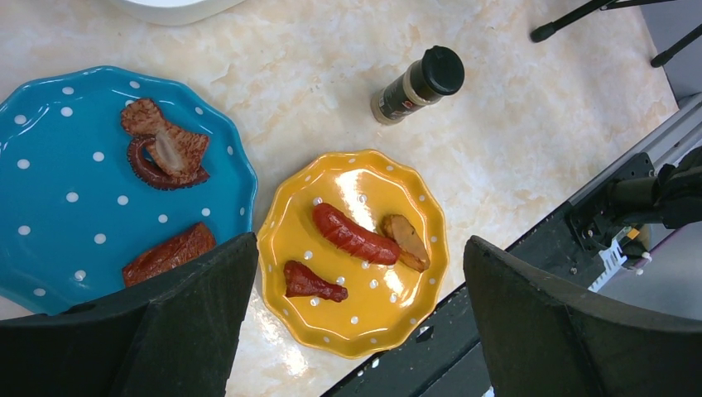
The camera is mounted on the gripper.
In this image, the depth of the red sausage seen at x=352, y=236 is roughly 32.3 centimeters.
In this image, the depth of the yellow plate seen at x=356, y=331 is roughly 34.8 centimeters.
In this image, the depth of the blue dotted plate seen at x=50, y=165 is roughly 26.6 centimeters.
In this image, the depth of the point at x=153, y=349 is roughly 7.6 centimeters.
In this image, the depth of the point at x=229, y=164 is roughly 31.2 centimeters.
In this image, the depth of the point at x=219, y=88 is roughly 32.4 centimeters.
